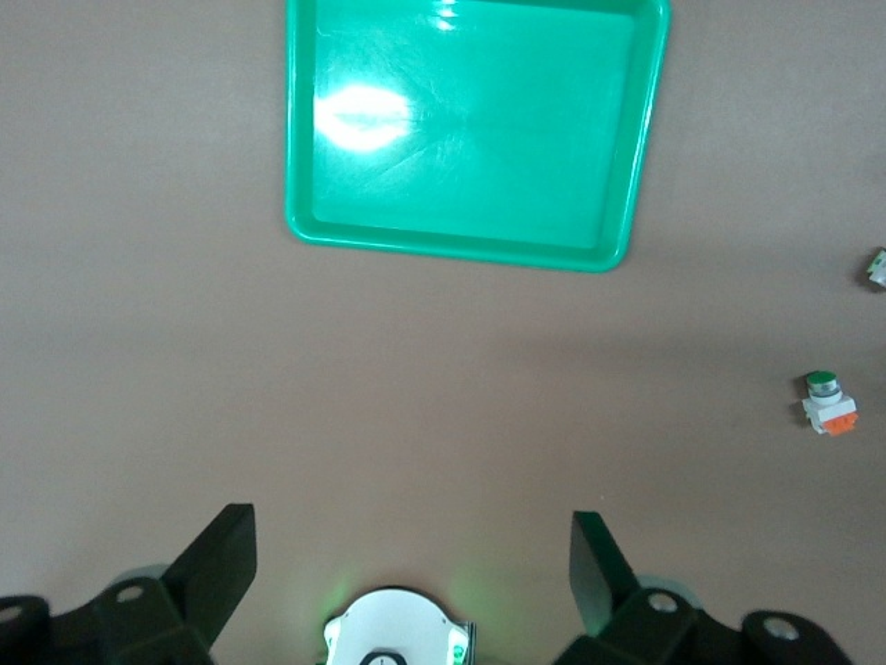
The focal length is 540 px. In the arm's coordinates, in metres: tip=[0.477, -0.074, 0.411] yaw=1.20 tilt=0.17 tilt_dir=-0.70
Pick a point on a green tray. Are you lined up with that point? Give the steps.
Green tray: pixel (460, 128)
Where the gripper would land: (458, 300)
Offset right in the image: about 0.005 m
Offset up in the image: about 0.170 m
Image right, in the arm's axes = (cos(yaw), sin(yaw)) = (cos(1.20), sin(1.20)) = (0.362, 0.932)
Image up, in the arm's axes = (-sin(yaw), cos(yaw)) = (-0.932, 0.362)
Move = offset right * image right + offset up * image up = 0.005 * (0.362, 0.932) + 0.170 * (-0.932, 0.362) = (-0.157, 0.066) m
Goal = tip + move = (0.477, -0.074) + (-0.157, 0.066) = (0.320, -0.008) m
Distance to move = sqrt((-0.157)^2 + 0.066^2) = 0.170 m
Lined up (within 0.02 m)? 0.170 >= 0.02, so no
